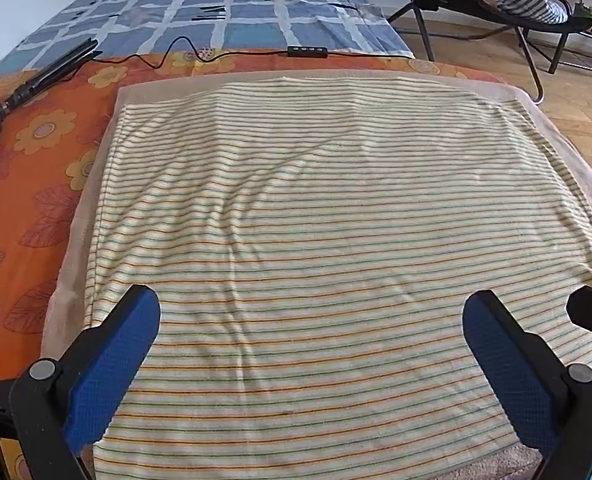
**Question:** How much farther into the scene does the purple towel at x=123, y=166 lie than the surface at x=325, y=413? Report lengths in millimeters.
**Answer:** no purple towel in this image

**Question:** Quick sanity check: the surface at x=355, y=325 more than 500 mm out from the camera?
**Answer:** nope

